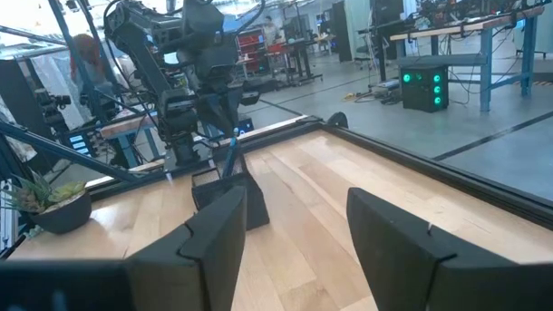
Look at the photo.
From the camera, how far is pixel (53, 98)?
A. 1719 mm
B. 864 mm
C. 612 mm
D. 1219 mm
A.

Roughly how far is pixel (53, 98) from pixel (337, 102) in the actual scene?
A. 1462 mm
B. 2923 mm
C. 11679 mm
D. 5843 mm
B.

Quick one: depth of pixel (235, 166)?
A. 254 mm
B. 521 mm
B.

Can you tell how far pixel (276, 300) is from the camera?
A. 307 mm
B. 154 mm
A.

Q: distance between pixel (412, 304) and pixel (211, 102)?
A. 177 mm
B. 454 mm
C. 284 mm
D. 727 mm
B.

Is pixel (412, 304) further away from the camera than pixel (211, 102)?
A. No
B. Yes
A.

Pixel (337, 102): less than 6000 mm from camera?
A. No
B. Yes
B.

